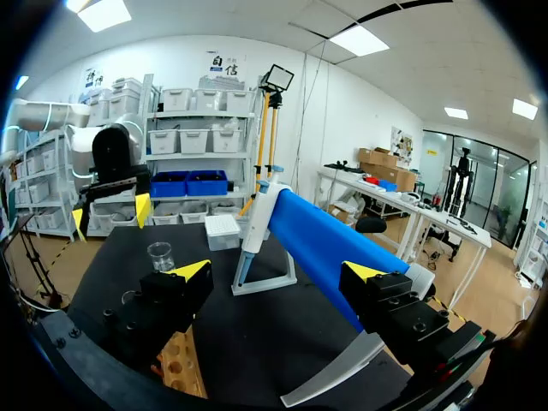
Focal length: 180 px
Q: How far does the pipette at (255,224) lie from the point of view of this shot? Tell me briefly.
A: The camera is separated from the pipette at (255,224) by 27.5 cm.
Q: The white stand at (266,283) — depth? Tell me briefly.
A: The white stand at (266,283) appears at a camera distance of 41.0 cm.
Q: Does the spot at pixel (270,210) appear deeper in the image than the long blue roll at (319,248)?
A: Yes.
